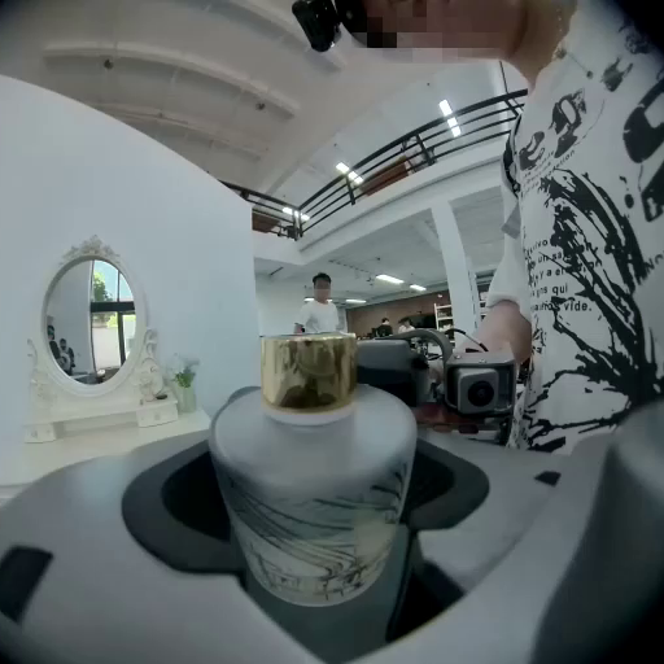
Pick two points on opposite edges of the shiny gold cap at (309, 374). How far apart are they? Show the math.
Actual size ~ 3.2 cm
Endpoints: (309, 335), (309, 411)
Apparent size = 411 - 335 = 76 px
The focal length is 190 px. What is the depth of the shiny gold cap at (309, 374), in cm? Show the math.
Depth = focal length * actual size / apparent size = 190 * 3.2 / 76 = 8.0 cm
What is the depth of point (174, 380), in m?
0.81
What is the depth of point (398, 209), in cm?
216.8
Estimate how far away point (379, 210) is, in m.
2.38
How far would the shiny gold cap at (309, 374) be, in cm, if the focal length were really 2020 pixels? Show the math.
Depth = focal length * actual size / apparent size = 2020 * 3.2 / 76 = 85.1 cm
